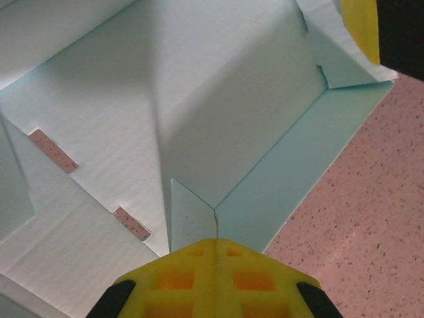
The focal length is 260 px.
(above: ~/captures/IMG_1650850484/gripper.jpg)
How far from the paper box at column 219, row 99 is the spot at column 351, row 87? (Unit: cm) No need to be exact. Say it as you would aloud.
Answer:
eight centimetres
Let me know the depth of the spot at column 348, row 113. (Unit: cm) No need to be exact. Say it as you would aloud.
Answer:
fourteen centimetres
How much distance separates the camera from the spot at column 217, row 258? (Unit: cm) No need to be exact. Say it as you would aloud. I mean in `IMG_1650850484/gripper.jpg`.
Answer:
seven centimetres
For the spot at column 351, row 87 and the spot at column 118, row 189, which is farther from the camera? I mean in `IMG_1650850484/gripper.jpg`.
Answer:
the spot at column 351, row 87
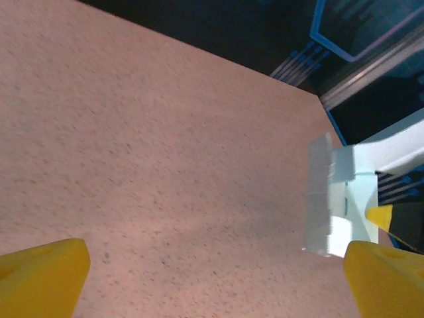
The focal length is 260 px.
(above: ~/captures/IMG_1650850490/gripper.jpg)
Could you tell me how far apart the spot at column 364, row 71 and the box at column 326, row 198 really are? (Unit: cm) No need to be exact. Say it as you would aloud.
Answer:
seventy-four centimetres
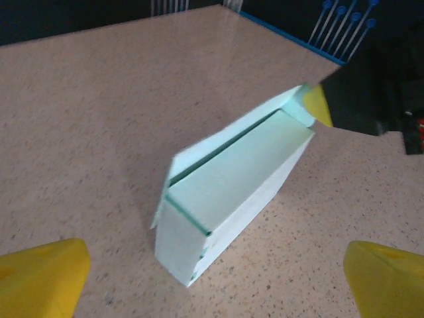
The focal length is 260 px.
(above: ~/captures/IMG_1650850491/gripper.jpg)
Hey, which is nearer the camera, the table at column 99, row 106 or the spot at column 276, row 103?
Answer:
the spot at column 276, row 103
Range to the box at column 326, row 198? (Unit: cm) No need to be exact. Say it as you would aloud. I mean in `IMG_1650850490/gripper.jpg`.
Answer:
twenty-one centimetres
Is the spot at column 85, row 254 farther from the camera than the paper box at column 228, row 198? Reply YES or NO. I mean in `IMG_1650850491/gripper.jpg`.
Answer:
NO
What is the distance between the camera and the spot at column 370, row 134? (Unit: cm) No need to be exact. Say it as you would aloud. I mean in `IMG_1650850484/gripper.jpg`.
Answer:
twenty-seven centimetres
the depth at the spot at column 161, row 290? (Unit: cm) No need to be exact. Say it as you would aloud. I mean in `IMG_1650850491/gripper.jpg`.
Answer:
twenty-two centimetres
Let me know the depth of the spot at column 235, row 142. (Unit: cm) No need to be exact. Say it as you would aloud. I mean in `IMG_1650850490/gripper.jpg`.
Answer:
forty-eight centimetres
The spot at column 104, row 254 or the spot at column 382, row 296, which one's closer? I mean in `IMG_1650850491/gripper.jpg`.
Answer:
the spot at column 382, row 296
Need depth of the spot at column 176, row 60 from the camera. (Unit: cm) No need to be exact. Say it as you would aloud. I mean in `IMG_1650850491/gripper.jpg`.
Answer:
forty-eight centimetres
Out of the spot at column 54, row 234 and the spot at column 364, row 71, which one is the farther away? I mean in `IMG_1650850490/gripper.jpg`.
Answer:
the spot at column 364, row 71
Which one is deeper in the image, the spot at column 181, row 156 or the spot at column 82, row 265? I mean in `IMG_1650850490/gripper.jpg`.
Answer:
the spot at column 181, row 156
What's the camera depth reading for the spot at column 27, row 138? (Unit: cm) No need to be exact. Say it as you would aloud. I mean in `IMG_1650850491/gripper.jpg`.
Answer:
thirty centimetres
